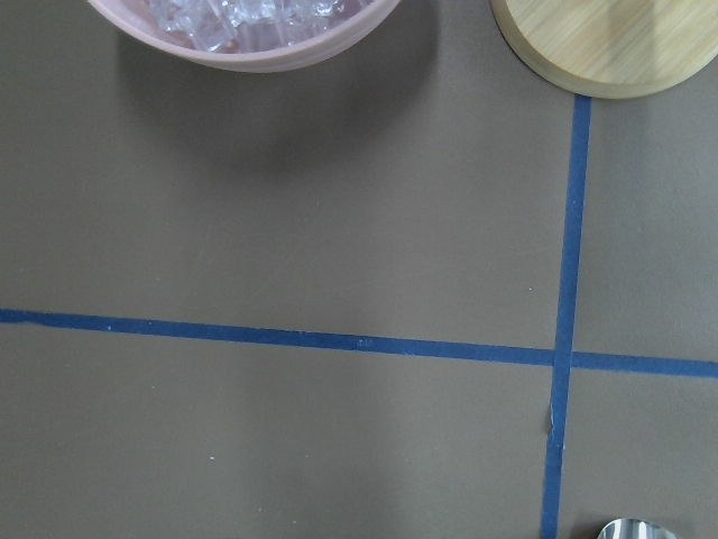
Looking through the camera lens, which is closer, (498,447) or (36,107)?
(498,447)

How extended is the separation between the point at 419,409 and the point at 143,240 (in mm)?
207

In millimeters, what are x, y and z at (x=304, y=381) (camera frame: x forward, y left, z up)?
(329, 35, -72)

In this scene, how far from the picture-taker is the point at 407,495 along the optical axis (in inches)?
12.81

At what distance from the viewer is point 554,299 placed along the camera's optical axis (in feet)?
1.031

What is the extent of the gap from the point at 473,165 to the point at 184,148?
0.600ft

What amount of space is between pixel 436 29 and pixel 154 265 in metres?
0.231

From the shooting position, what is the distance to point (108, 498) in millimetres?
343

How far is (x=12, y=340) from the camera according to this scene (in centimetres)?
34.6

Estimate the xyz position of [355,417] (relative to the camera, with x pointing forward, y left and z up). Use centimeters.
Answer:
(32.7, 0.3, -9.4)

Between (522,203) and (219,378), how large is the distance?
0.220 metres

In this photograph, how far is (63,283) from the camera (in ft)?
1.120

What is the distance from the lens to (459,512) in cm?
32.3

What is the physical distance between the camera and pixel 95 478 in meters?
0.343

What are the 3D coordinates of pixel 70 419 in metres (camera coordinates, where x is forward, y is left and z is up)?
(0.344, 0.193, -0.101)

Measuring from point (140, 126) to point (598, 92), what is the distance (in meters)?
0.283

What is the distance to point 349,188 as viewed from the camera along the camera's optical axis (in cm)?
32.3

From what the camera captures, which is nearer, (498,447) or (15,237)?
(498,447)

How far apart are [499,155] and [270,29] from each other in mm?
150

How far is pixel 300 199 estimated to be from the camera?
326 mm
